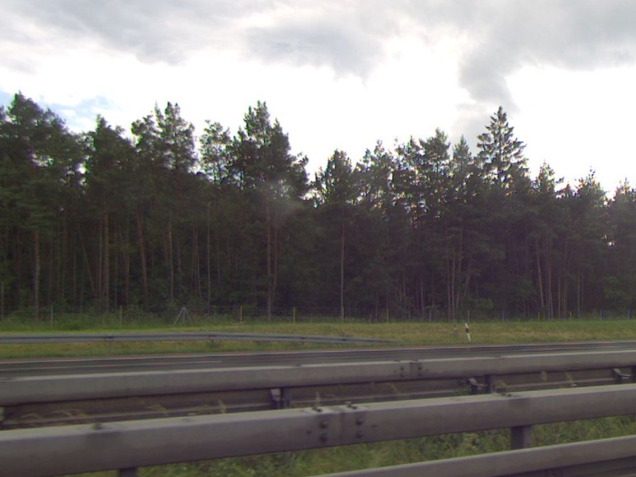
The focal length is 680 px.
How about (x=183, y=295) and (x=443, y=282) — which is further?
(x=443, y=282)

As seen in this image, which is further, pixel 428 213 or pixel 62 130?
pixel 428 213

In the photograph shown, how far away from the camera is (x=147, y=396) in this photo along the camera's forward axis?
5.33 m

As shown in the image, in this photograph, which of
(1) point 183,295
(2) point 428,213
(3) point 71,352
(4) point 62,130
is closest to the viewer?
(3) point 71,352

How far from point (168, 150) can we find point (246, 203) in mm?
6426

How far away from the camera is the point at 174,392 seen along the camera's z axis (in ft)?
17.9

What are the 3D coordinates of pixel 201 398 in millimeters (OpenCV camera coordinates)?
(-910, 1229, 5558)

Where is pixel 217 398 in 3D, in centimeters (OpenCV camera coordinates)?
(-78, 124, 556)

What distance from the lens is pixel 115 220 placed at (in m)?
48.0

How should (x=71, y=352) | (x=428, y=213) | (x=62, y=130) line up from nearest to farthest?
(x=71, y=352) < (x=62, y=130) < (x=428, y=213)

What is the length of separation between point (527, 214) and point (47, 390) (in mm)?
56770

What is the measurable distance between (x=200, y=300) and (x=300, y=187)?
1029cm

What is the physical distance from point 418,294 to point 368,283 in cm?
1066

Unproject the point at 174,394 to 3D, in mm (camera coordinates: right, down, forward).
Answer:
(-1089, 1171, 5442)

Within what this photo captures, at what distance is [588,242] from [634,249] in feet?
22.8

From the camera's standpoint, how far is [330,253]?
5183 cm

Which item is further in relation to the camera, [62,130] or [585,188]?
[585,188]

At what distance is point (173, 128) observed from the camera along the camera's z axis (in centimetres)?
5191

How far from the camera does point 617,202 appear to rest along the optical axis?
208 ft

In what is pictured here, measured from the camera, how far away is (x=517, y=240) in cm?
5851

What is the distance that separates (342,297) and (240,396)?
47751 millimetres

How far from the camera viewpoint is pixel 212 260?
60037mm

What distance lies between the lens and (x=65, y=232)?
54872 mm
